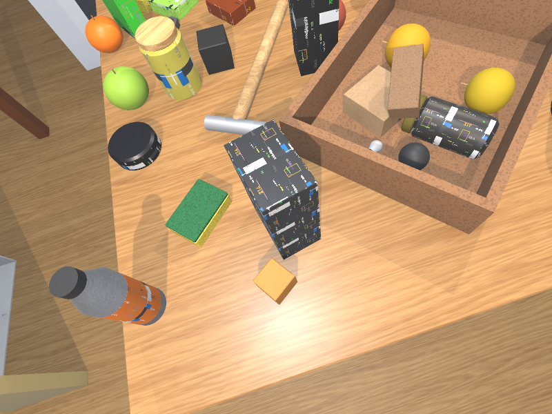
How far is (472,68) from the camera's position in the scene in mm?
555

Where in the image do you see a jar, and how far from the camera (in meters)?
(452,127), 0.450 meters

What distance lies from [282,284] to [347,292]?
9.2 cm

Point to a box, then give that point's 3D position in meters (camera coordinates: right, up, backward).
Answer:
[370, 102], at (0.147, 0.162, -0.504)

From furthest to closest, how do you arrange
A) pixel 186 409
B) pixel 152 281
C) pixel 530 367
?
pixel 530 367, pixel 152 281, pixel 186 409

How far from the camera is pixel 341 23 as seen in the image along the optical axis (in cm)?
60.7

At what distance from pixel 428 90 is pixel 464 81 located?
0.06 metres

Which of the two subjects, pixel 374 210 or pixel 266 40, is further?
pixel 266 40

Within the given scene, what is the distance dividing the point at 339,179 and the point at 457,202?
0.17 m

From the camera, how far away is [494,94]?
464mm

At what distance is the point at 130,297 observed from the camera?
380 mm

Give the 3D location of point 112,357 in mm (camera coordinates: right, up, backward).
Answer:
(-679, -625, -1350)

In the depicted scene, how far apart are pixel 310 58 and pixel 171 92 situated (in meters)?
0.26

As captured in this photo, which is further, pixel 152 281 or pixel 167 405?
pixel 152 281

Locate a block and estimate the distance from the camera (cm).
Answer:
(275,281), 41.5 cm

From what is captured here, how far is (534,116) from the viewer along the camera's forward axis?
420 mm

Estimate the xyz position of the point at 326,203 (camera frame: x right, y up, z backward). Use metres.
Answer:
(0.076, 0.006, -0.493)

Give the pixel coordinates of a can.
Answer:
(134,145)

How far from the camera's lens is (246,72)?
63.5cm

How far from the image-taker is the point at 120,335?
138.3 centimetres

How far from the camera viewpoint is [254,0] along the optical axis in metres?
0.73
